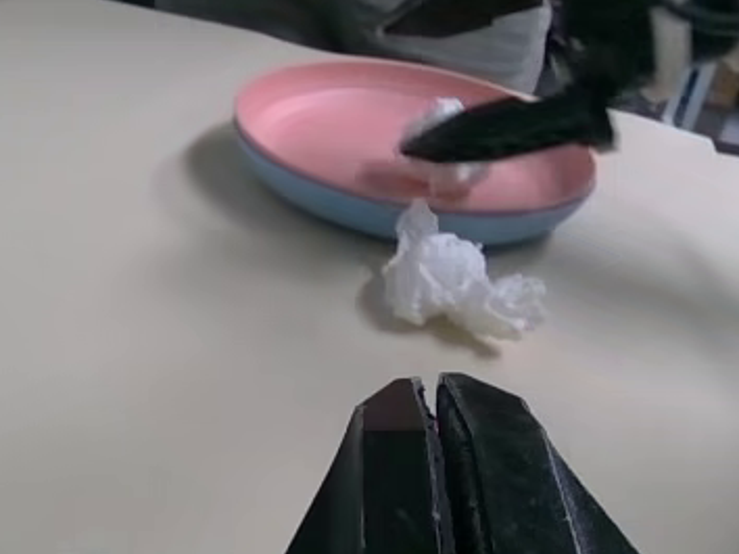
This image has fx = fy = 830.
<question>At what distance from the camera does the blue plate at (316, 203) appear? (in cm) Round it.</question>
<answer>39 cm.</answer>
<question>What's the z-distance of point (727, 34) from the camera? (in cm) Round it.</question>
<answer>34 cm.</answer>
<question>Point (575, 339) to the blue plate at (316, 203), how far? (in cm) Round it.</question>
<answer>13 cm.</answer>
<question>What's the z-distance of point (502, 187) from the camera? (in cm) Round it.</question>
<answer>45 cm.</answer>
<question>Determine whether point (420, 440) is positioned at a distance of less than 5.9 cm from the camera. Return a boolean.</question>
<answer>False</answer>
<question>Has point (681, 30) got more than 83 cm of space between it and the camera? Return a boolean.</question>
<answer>False</answer>
